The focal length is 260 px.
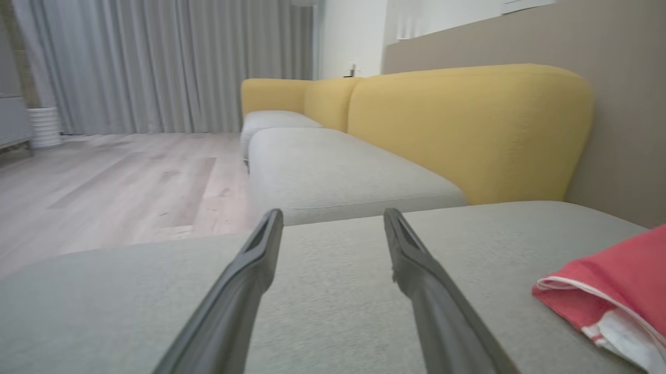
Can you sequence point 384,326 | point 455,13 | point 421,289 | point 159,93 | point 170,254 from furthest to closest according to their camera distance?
1. point 159,93
2. point 455,13
3. point 170,254
4. point 384,326
5. point 421,289

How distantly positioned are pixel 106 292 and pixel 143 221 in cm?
107.2

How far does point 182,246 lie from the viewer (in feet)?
1.118

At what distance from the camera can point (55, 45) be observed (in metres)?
2.493

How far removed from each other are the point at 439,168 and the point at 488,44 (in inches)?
23.37

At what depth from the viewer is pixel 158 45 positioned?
110.55 inches

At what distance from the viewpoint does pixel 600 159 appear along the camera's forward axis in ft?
2.274

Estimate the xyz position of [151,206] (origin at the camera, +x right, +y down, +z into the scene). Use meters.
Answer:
(-0.916, 0.041, 1.266)

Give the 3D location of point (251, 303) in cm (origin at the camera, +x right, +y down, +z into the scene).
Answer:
(-2.3, 3.0, 7.3)

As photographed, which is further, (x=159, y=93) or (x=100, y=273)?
(x=159, y=93)

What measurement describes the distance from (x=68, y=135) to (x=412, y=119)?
3775 mm

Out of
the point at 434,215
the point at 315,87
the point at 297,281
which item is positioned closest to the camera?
the point at 297,281

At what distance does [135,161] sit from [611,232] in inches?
100.96

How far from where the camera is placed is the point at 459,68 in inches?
33.21

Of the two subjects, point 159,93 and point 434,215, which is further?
point 159,93

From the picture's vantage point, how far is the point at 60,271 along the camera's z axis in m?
0.287

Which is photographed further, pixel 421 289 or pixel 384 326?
pixel 384 326

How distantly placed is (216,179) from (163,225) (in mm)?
615

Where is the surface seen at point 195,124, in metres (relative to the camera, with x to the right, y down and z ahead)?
(-1.762, -0.945, 3.239)

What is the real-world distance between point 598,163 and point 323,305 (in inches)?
36.32

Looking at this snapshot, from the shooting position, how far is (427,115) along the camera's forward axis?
913mm

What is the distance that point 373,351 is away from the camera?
19.9 cm

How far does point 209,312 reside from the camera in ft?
0.202
